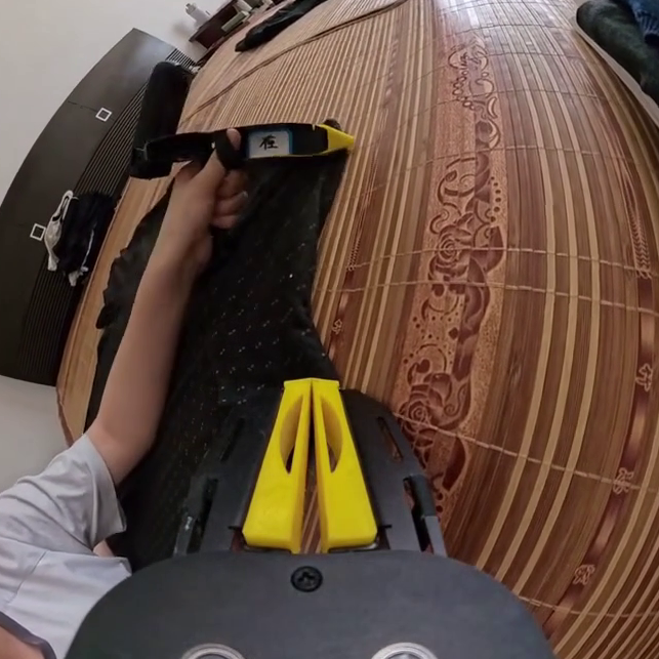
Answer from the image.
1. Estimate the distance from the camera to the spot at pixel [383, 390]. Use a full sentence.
Seen from the camera, the spot at pixel [383, 390] lies at a depth of 185 millimetres.
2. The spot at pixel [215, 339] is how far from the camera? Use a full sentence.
The spot at pixel [215, 339] has a depth from the camera of 309 millimetres.
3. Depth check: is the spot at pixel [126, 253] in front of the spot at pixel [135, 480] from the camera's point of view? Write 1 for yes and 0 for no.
0
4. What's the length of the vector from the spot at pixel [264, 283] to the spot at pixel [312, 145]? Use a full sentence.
In the real scene, the spot at pixel [264, 283] and the spot at pixel [312, 145] are separated by 146 millimetres, point to point.
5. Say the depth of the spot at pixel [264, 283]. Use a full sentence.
The spot at pixel [264, 283] is at a depth of 286 millimetres.
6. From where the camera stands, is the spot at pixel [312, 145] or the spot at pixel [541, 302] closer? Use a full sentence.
Comparing how far the spot at pixel [312, 145] and the spot at pixel [541, 302] are from the camera, the nearer is the spot at pixel [541, 302].
